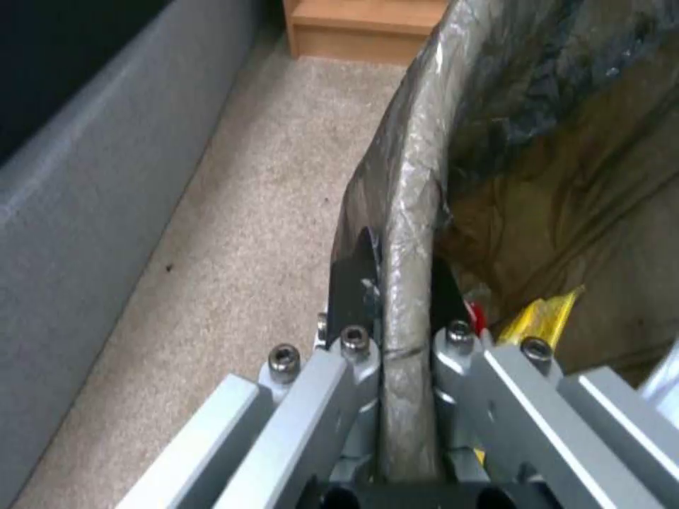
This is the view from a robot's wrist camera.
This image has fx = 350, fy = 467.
> What's the depth of the spot at pixel (261, 288) in this frame?
~18.0 inches.
> Distance of the spot at pixel (198, 210) relative to the spot at pixel (261, 288)?
~6.3 inches.
> Would you say the spot at pixel (170, 281) sits under 30 inches away from the camera? Answer yes or no.
Yes.
> Say the depth of the spot at pixel (208, 348).
~16.6 inches.
> Measure the straight-line distance from the spot at pixel (210, 57) to the spot at pixel (208, 348).
~14.6 inches.
> Identify whichever of the spot at pixel (210, 57) and the spot at pixel (47, 283) lies farther from the camera.
The spot at pixel (210, 57).
